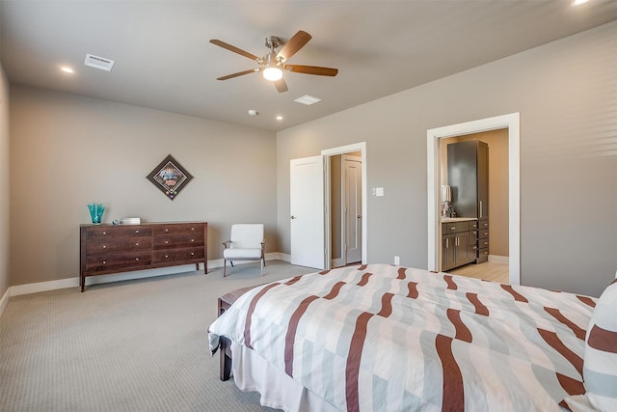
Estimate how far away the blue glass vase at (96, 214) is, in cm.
416.8
